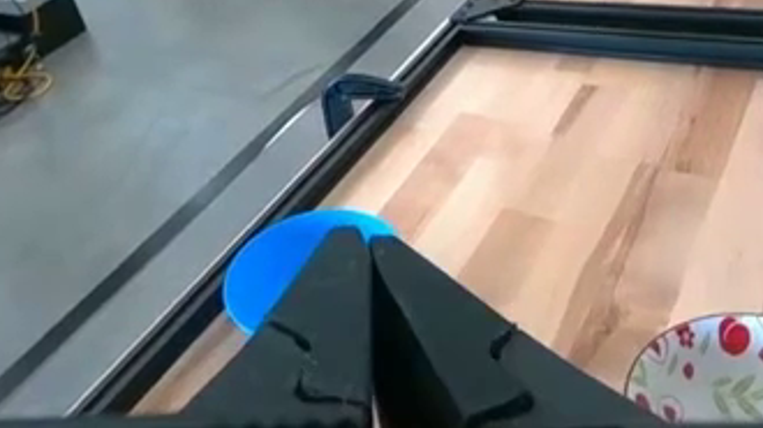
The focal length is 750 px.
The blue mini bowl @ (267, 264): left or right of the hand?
Left

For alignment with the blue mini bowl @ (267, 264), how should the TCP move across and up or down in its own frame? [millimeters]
Left 39 millimeters / down 206 millimeters

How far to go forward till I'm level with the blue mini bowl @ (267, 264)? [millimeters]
Approximately 359 millimeters

